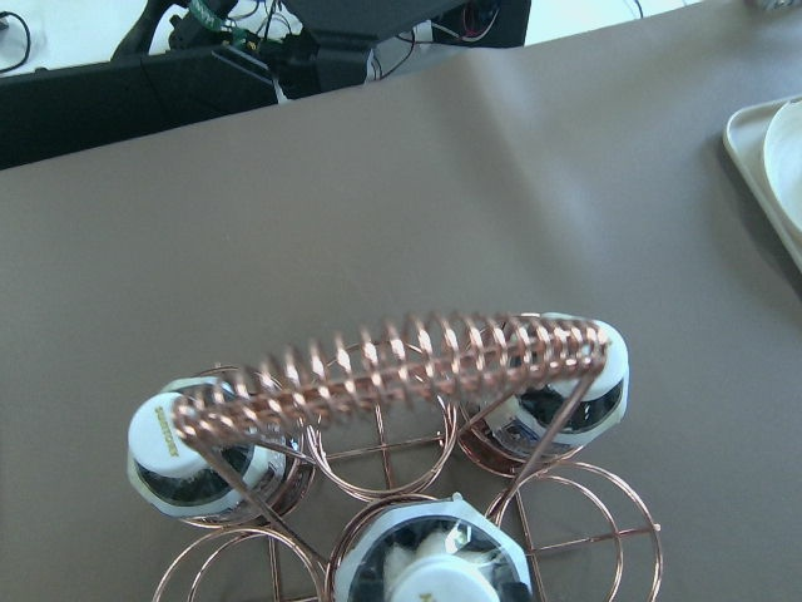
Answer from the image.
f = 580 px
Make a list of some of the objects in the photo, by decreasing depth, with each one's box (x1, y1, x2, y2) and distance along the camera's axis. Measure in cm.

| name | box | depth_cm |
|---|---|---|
| white tray | [723, 97, 802, 271] | 53.7 |
| copper wire rack | [153, 314, 663, 602] | 43.7 |

